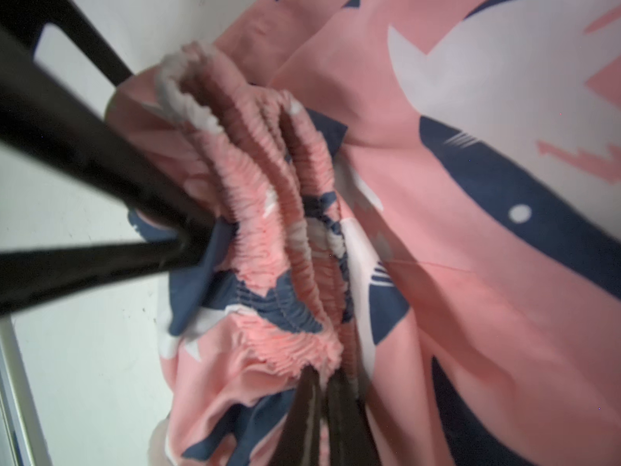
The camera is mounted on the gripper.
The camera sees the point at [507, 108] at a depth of 8.4 centimeters.
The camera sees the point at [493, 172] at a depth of 8.4 centimeters.
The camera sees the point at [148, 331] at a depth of 13.7 centimeters.
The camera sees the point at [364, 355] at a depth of 8.9 centimeters.
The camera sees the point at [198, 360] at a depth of 9.4 centimeters.
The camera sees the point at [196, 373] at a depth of 9.4 centimeters.
